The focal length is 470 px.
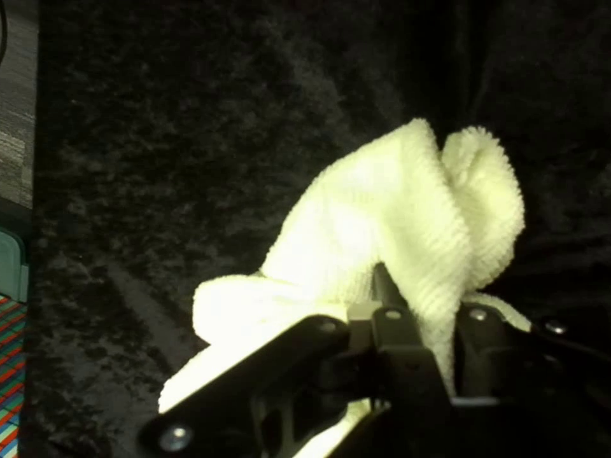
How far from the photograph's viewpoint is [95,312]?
22.8 centimetres

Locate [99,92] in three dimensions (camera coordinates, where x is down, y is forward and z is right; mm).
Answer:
(-55, 191, -82)

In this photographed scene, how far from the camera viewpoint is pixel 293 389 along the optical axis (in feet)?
0.342

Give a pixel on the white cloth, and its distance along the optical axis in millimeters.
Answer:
(354, 217), 157 millimeters

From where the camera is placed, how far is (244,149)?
0.183 metres

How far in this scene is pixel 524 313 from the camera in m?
0.175

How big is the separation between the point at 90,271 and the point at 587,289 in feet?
0.686

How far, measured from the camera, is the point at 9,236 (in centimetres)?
124.2

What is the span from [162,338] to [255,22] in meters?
0.146

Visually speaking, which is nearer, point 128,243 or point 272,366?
point 272,366

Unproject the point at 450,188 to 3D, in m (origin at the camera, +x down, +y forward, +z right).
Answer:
(-0.012, 0.142, 0.045)

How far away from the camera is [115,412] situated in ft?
0.812

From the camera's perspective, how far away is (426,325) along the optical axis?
13.3 cm

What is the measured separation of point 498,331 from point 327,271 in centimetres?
6.0

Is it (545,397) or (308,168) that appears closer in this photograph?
(545,397)

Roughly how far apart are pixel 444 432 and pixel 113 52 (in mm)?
177

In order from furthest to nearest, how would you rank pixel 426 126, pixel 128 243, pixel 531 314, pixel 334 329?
pixel 128 243, pixel 531 314, pixel 426 126, pixel 334 329

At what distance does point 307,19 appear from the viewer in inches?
6.37
